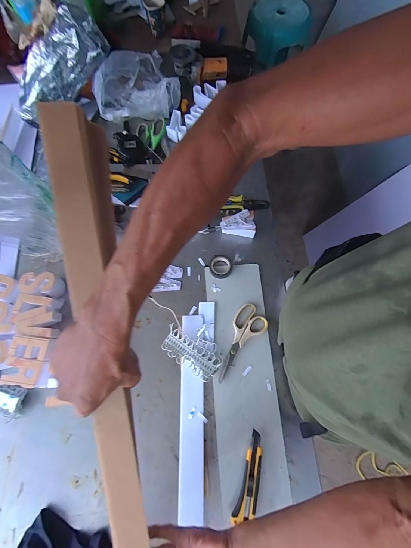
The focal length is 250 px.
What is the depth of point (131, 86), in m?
0.713
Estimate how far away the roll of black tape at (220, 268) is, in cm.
64.2
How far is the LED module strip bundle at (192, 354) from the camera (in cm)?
56.9
